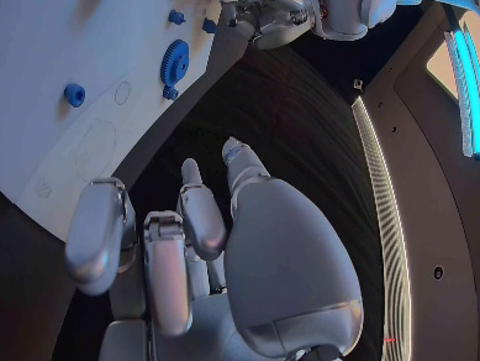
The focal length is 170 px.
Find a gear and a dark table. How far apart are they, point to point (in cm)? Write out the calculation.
Gear: pixel (174, 61), depth ≈ 19.9 cm
Dark table: pixel (241, 109), depth ≈ 100.5 cm
Offset across the image ≈ 30.9 cm
Depth offset = 100.5 − 19.9 = 80.6 cm
Straight-line distance = √(offset across the image² + depth offset²) = √(30.9² + 80.6²) = 86.3 cm
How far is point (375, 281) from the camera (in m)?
0.88
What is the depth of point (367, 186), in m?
1.34
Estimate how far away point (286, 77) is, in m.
1.53
